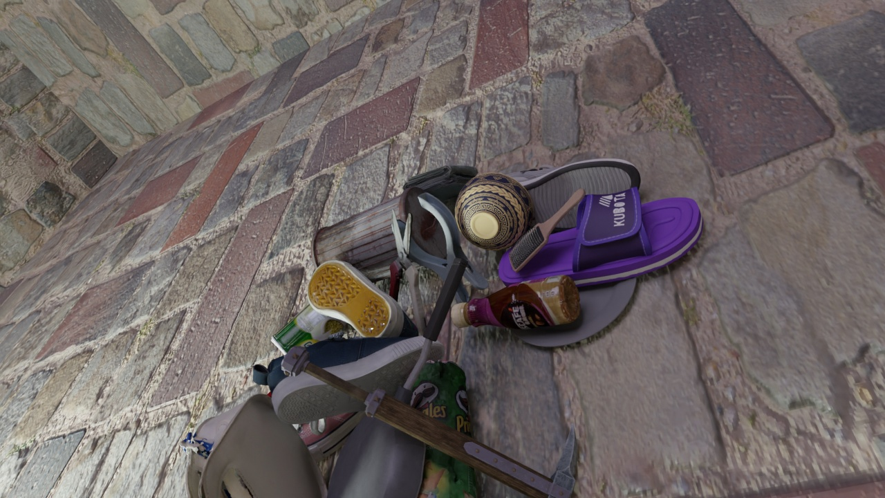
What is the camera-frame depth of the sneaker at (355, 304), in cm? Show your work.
Edges: (311, 277), (403, 327)
Real span parallel to the image plane ≈ 15.7 cm
Apparent span = √((403 - 311)² + (327 - 277)²) = 105 px
Focal length ≈ 630 px
Depth = focal length · real span / apparent span = 630 · 15.7 / 105 = 94.2 cm
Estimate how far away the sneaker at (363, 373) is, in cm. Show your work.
Edges: (273, 409), (441, 355)
Real span parallel to the image plane ≈ 22.1 cm
Apparent span = √((441 - 273)² + (409 - 355)²) = 176 px
Depth = focal length · real span / apparent span = 630 · 22.1 / 176 = 79.1 cm
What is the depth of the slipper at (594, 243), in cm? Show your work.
Edges: (502, 256), (702, 226)
Real span parallel to the image plane ≈ 25.9 cm
Apparent span = √((702 - 502)² + (256 - 226)²) = 202 px
Depth = focal length · real span / apparent span = 630 · 25.9 / 202 = 80.8 cm
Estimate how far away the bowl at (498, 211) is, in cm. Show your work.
Edges: (454, 211), (532, 211)
Real span parallel to the image plane ≈ 11.0 cm
Apparent span = 532 - 454 = 78 px
Depth = focal length · real span / apparent span = 630 · 11.0 / 78 = 88.8 cm
